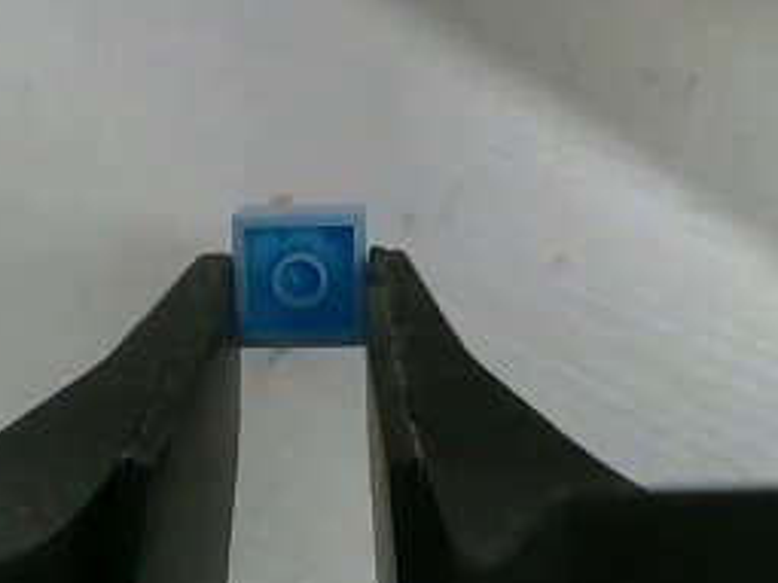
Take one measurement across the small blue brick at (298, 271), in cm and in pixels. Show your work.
Real size ≈ 1.7 cm
Endpoints: (298, 209), (298, 346)
Apparent size = 346 - 209 = 137 px
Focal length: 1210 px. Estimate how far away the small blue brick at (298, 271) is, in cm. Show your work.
Depth = focal length · real size / apparent size = 1210 · 1.7 / 137 = 15.0 cm
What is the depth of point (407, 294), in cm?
12.8
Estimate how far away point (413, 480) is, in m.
0.083
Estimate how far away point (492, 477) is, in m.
0.080
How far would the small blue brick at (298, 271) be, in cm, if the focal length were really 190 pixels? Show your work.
Depth = focal length · real size / apparent size = 190 · 1.7 / 137 = 2.4 cm
